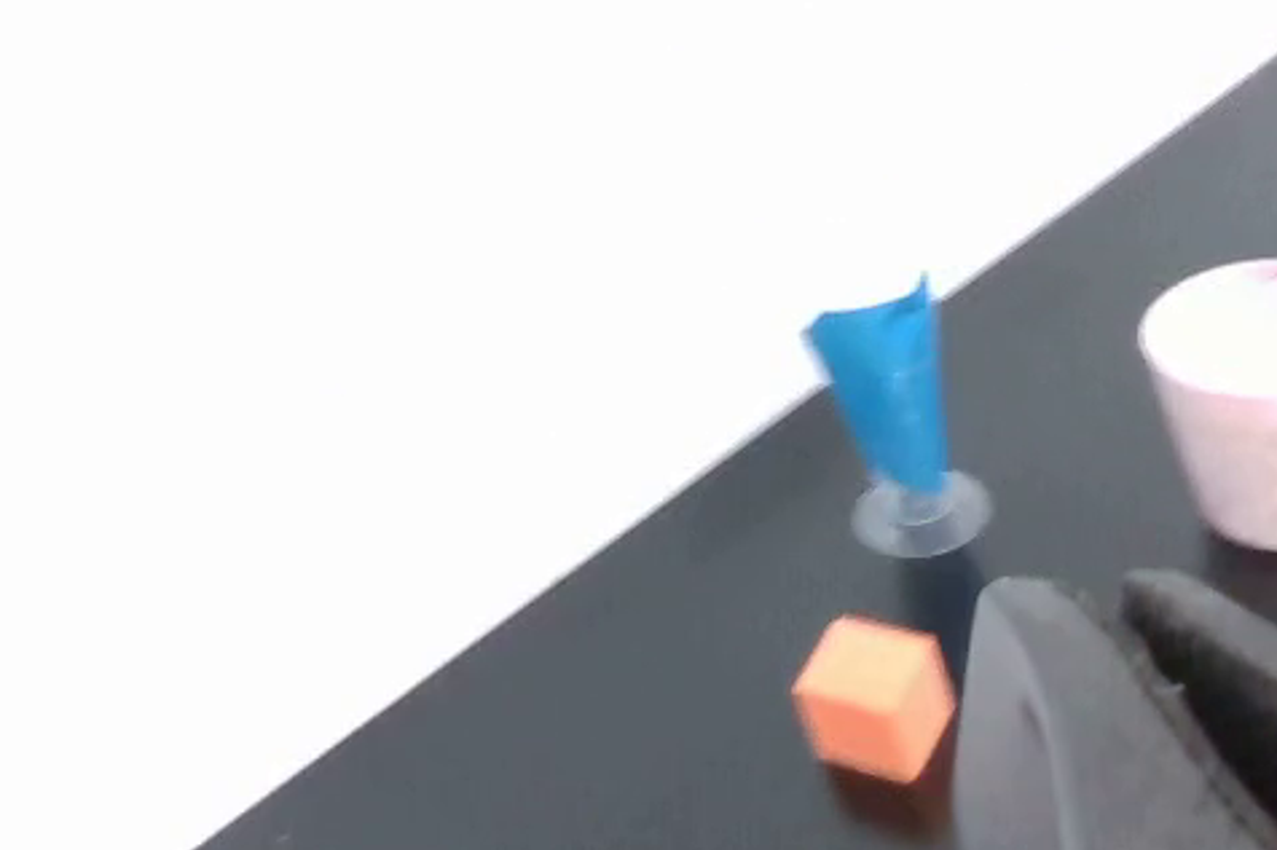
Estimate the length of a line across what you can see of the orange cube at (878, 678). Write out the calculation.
True size ~ 5.1 cm
Edge pixels: (853, 767), (893, 627)
Apparent size = sqrt((893 - 853)**2 + (767 - 627)**2) = 146 px
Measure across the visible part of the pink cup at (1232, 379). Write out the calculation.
True size ~ 9.8 cm
Edge pixels: (1232, 264), (1232, 540)
Apparent size = 540 - 264 = 276 px
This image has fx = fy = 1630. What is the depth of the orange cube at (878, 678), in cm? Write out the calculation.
Distance from the camera = focal length * true size / apparent size = 1630 * 5.1 / 146 = 56.9 cm
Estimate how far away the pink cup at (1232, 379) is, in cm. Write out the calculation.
Distance from the camera = focal length * true size / apparent size = 1630 * 9.8 / 276 = 57.9 cm
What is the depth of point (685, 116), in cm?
65.5
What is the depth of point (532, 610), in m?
0.684
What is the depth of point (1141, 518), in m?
0.616
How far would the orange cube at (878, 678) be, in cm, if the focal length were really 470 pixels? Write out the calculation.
Distance from the camera = focal length * true size / apparent size = 470 * 5.1 / 146 = 16.4 cm
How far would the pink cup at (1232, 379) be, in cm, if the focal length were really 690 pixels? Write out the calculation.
Distance from the camera = focal length * true size / apparent size = 690 * 9.8 / 276 = 24.5 cm
